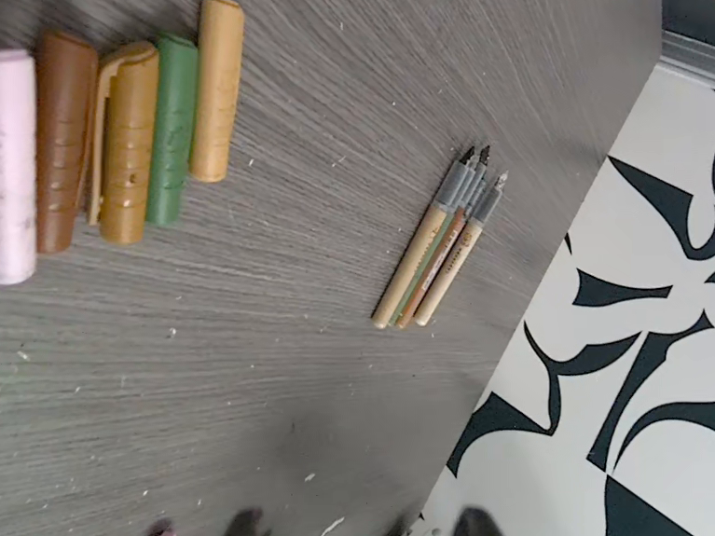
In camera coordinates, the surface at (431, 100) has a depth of 33.4 cm.
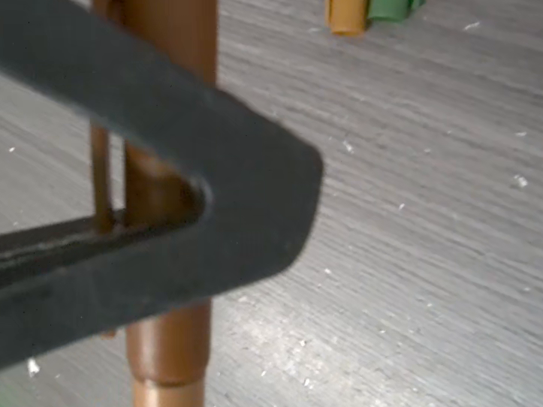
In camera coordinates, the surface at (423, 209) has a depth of 20.2 cm.
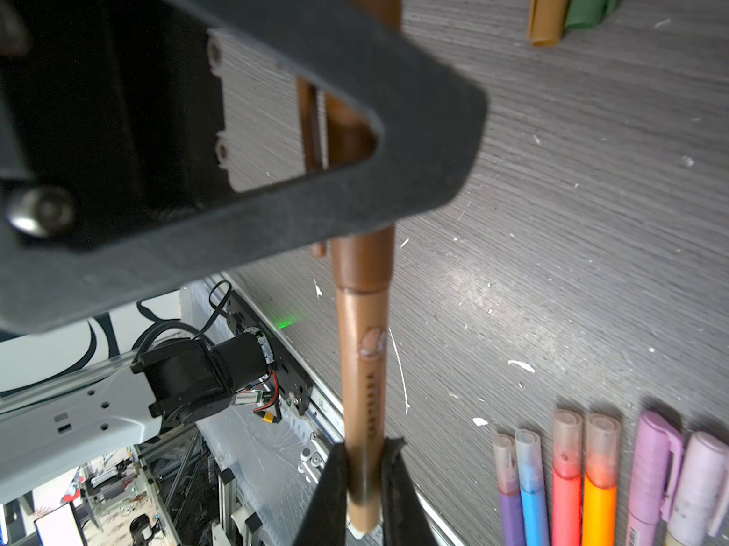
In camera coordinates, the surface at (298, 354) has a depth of 39.4 cm.
